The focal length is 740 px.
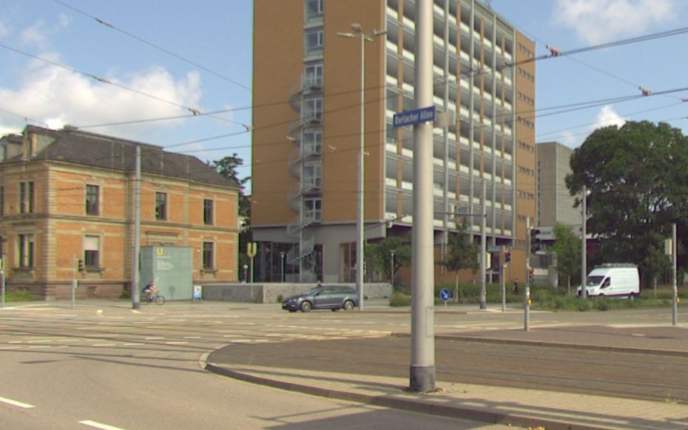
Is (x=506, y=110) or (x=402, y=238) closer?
(x=506, y=110)

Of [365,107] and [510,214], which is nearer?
[510,214]

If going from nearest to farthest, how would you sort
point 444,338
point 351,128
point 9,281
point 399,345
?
1. point 399,345
2. point 444,338
3. point 9,281
4. point 351,128

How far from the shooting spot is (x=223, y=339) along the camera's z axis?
21.5 metres

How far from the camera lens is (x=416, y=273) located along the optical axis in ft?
258

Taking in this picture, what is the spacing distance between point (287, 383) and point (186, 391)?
145 cm

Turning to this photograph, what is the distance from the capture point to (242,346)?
1881 centimetres

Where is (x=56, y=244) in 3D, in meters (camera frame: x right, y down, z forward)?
(-21.56, 2.28, 61.26)

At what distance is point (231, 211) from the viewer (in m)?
76.0

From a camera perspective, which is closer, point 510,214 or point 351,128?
point 510,214

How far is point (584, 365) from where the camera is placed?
13.8m

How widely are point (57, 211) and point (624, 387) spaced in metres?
56.9

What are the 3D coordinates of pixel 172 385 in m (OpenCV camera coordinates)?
(-2.56, 2.53, 11.75)

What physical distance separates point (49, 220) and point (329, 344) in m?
47.8

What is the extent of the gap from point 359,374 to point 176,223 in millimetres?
58267

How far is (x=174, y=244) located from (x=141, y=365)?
44.6 m

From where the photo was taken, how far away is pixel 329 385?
10.7m

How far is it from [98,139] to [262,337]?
50215mm

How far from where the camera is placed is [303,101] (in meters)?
81.6

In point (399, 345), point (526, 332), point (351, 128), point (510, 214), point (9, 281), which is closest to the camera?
point (510, 214)

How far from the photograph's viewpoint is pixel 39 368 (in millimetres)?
14599

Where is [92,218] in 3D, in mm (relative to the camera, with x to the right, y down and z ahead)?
(-19756, 377, 63826)

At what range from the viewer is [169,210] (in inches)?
3024
